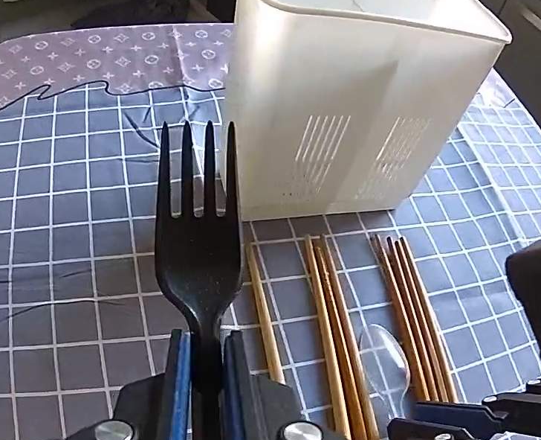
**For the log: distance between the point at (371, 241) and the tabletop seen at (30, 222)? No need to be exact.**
0.23 m

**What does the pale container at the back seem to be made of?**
It seems to be made of plastic.

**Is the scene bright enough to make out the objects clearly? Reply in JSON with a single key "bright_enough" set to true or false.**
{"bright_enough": true}

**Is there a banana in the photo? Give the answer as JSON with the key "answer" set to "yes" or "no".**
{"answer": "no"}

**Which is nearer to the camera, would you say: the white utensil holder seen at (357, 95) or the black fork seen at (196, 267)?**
the black fork

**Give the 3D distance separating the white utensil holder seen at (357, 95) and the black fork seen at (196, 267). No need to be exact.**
0.14 m

